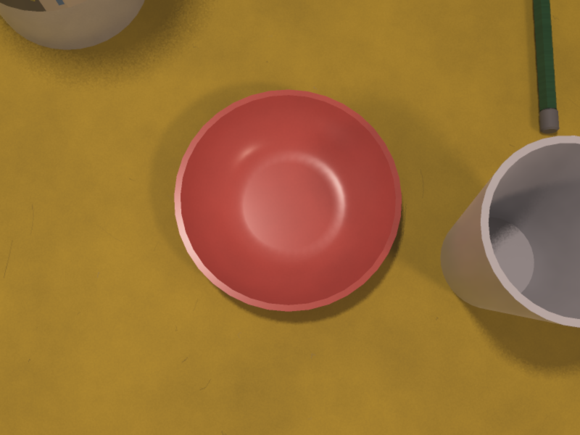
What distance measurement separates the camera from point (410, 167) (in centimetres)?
32.7

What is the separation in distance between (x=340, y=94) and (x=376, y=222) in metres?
0.078

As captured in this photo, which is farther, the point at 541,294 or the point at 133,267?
the point at 133,267

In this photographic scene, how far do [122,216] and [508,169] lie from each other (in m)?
0.193

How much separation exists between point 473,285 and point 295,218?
0.098 metres

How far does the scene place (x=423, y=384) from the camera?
304 mm

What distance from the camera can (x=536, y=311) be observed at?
21.9 centimetres

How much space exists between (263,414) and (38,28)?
0.229m

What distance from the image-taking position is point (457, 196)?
0.324 m

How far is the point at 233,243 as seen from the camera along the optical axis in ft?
1.016

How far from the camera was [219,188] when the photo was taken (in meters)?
0.314

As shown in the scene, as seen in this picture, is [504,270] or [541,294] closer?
[541,294]

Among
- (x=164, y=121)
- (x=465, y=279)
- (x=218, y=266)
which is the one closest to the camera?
(x=465, y=279)

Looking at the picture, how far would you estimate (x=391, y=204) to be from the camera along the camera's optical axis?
11.79 inches

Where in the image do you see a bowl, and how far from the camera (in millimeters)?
[288,200], 317 millimeters

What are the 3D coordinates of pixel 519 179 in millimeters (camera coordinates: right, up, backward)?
(102, 17, -266)

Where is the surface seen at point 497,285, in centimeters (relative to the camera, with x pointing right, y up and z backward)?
(7.8, -2.6, -22.7)

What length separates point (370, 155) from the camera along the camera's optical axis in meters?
0.309
